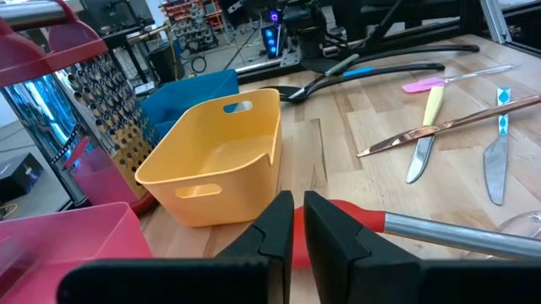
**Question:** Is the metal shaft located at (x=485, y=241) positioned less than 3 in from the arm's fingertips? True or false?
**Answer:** false

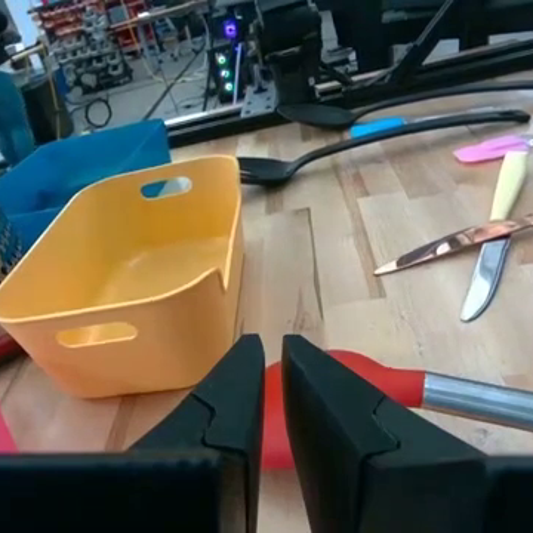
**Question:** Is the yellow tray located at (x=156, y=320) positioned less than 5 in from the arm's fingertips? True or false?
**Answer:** false

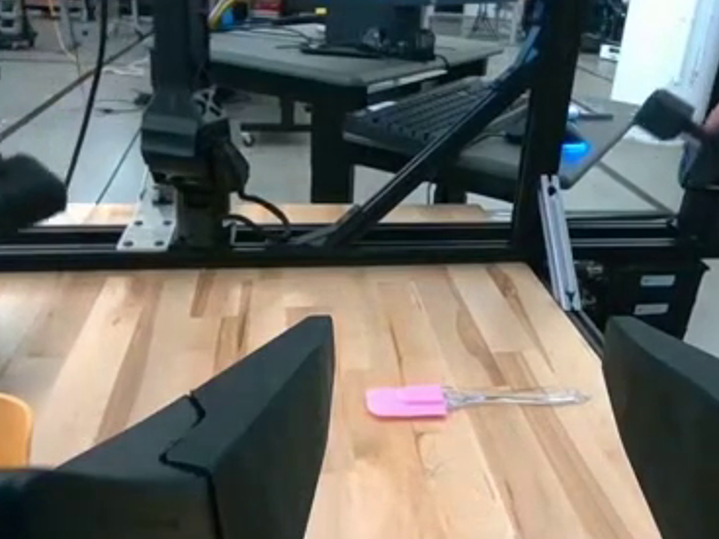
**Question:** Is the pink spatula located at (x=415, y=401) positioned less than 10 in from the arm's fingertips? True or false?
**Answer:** false

